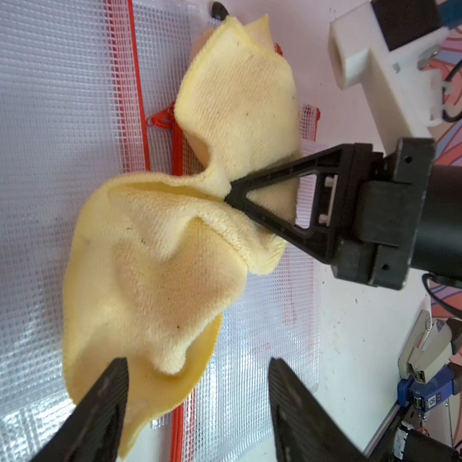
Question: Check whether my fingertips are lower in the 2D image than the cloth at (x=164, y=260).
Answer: Yes.

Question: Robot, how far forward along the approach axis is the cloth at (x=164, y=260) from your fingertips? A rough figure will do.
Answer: Around 0.06m forward.

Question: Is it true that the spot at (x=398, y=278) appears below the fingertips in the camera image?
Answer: No.

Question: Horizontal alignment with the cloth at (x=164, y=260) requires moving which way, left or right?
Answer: Left, that's it.

